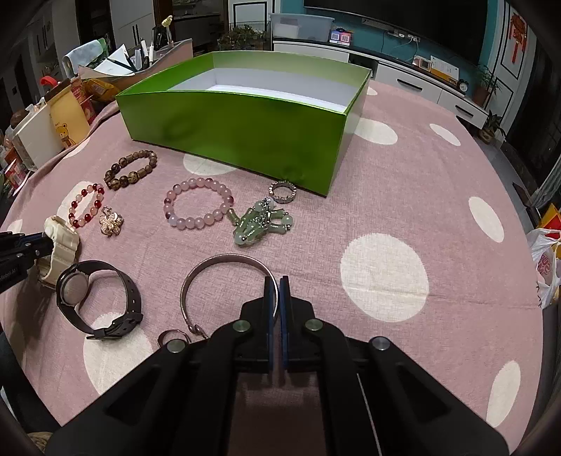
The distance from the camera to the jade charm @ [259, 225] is 6 inches.
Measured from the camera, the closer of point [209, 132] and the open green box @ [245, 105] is the open green box @ [245, 105].
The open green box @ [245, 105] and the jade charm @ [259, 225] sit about 3 inches from each other.
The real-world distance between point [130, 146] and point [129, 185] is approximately 3 inches.
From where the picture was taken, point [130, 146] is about 9 inches away.
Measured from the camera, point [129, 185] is 7 inches away.
